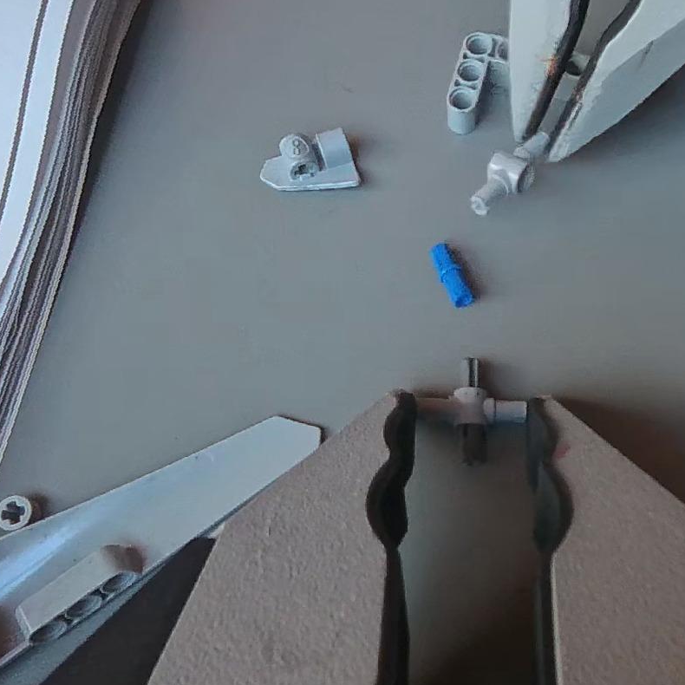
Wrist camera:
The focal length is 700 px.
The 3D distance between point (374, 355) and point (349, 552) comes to 7.6 centimetres.
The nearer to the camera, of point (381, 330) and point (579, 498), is point (579, 498).
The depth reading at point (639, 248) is 16.2 centimetres.
